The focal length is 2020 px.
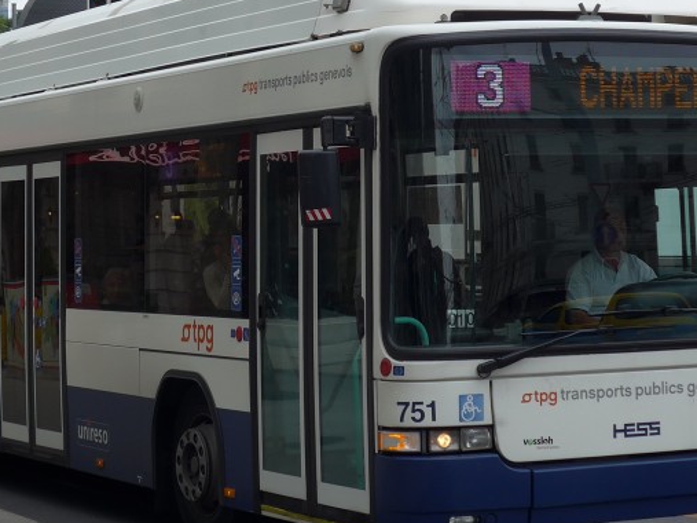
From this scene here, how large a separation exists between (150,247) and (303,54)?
213 cm

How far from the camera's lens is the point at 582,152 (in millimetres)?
9604

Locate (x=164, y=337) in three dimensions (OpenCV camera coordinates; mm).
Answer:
(-1064, 440, 11676)

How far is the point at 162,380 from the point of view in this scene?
11688 millimetres

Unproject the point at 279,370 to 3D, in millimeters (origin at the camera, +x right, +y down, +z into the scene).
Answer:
(-353, 560, 10389)

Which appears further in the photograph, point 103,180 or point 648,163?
point 103,180

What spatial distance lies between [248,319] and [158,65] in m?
2.27

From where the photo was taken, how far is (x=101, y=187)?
41.4ft

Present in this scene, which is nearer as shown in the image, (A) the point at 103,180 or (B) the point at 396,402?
(B) the point at 396,402

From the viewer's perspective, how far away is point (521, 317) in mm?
9405

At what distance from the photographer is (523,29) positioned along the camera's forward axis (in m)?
9.64

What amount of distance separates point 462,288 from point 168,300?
277 cm

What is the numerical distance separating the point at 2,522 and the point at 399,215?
12.4 ft

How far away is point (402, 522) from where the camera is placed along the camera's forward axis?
9.37 metres

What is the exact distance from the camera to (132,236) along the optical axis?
12.1 metres

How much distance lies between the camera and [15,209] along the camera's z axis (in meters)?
13.9

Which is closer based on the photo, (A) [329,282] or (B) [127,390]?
(A) [329,282]

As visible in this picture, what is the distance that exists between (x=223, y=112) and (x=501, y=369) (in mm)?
2557

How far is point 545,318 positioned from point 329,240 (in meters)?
1.17

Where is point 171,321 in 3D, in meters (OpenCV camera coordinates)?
(-1.02, 0.34, 11.59)

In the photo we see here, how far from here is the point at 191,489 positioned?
11.6 metres
